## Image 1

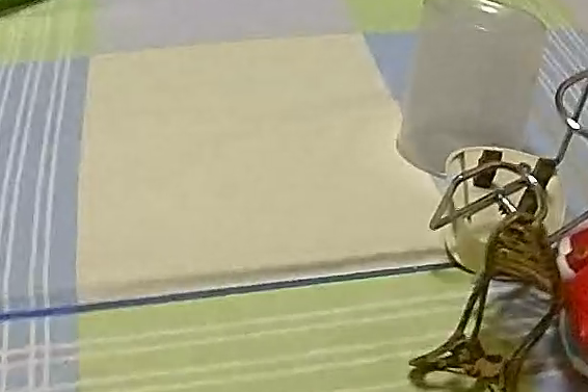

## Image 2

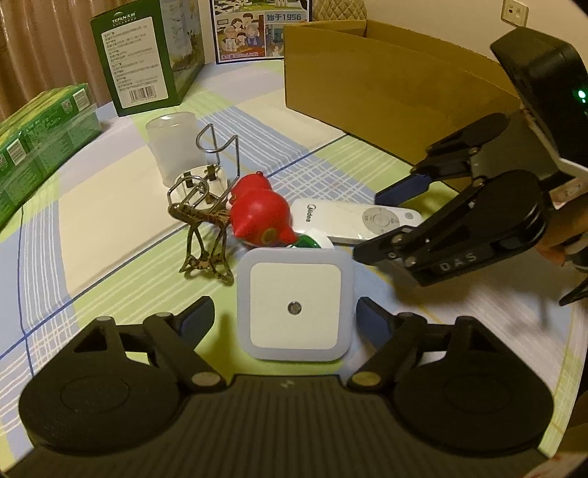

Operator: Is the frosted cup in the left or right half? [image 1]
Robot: right
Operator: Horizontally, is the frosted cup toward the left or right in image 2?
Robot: left
